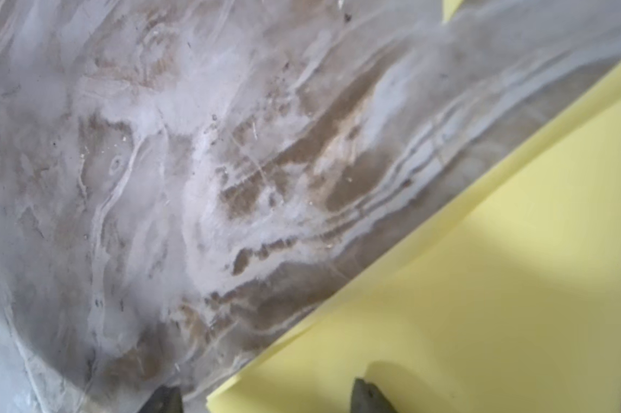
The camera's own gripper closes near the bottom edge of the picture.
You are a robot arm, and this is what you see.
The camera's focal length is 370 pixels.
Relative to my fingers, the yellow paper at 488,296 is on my right.
